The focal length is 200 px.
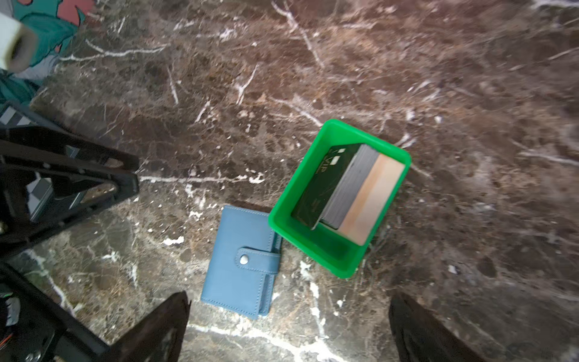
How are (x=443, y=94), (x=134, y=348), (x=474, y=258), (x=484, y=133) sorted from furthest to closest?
(x=443, y=94), (x=484, y=133), (x=474, y=258), (x=134, y=348)

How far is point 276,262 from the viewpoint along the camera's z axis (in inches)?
8.99

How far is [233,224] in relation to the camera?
9.59 inches

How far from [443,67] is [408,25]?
7.9 centimetres

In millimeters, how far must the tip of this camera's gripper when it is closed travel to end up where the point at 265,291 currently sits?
144

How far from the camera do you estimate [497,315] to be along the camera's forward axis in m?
0.185

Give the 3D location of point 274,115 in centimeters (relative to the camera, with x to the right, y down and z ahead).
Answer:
(-1.9, -9.7, 29.2)

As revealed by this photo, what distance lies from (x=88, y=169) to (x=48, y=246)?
0.319m

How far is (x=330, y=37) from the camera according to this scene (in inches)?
12.03

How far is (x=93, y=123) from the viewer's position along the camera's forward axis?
1.214 ft

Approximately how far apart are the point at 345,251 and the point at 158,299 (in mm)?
240

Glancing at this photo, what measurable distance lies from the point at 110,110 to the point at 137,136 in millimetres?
94

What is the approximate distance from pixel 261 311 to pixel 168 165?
0.774ft

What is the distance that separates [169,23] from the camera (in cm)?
39.7

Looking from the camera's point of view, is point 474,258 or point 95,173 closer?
point 95,173

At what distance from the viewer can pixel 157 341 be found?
0.235ft

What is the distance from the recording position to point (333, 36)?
11.99 inches

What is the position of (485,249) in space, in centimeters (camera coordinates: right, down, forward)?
(19.6, 5.6, 20.0)

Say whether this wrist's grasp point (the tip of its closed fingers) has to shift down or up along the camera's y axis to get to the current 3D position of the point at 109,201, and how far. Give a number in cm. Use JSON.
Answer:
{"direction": "up", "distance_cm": 4.1}

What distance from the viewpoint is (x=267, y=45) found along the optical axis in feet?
1.079

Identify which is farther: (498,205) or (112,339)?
(112,339)

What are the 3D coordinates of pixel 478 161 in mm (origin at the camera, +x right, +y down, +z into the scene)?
(209, -28, 221)

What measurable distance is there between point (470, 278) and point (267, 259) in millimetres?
203

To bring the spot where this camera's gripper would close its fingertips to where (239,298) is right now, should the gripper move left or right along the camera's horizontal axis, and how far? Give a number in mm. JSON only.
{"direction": "left", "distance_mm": 51}

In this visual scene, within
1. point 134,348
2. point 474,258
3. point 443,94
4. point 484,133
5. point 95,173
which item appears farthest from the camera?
point 443,94

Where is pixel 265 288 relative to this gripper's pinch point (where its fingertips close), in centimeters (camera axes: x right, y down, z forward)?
(-2.4, 5.3, 13.0)

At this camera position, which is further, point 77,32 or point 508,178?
point 77,32
